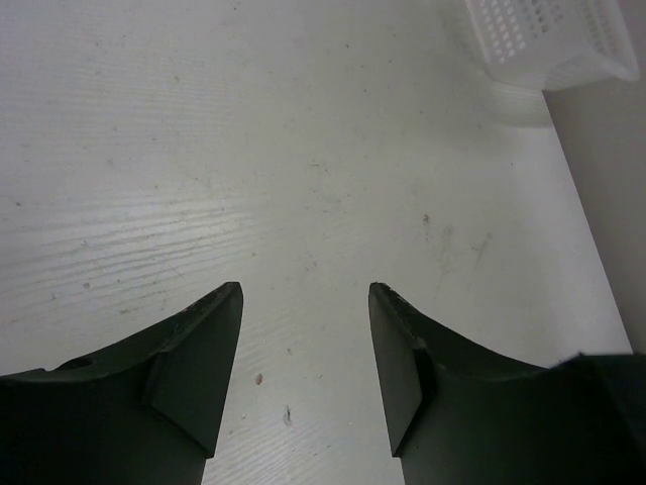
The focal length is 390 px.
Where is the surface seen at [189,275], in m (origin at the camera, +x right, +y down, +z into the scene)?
(-0.066, 0.014, 0.205)

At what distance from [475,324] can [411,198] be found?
12.7 centimetres

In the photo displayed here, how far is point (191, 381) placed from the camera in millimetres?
95

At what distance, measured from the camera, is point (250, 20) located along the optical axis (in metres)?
0.269

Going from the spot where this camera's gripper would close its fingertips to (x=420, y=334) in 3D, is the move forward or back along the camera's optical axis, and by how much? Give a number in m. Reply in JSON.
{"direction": "back", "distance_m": 0.058}

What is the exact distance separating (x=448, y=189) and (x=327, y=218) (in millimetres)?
158

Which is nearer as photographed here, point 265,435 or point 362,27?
point 265,435

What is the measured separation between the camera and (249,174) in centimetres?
24.1

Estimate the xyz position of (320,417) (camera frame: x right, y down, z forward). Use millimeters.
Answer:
(3, 101, 233)

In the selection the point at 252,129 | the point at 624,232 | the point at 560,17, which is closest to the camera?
the point at 252,129

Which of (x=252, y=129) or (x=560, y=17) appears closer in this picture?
(x=252, y=129)

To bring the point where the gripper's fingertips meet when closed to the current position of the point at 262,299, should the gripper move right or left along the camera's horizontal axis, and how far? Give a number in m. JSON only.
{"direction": "left", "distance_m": 0.026}

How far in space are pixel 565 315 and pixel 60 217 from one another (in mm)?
510

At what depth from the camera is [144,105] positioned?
211mm

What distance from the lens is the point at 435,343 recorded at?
86 millimetres

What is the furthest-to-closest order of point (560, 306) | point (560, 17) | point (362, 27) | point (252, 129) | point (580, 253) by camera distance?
point (580, 253) > point (560, 306) > point (560, 17) > point (362, 27) > point (252, 129)

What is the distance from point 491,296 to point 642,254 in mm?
377

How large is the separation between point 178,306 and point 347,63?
0.240 metres

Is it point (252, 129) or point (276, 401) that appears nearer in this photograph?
point (276, 401)

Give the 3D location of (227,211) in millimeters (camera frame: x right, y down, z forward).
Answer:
(-51, -21, 227)

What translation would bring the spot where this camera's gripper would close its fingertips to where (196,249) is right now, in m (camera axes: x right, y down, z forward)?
(-0.059, -0.016, 0.061)

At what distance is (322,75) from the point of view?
0.300 m

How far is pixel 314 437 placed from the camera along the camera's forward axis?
22.8 centimetres

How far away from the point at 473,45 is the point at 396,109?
0.713ft

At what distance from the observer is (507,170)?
0.452 m

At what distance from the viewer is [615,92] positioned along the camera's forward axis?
56.7 cm

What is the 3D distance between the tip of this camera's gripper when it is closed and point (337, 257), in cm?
12.1
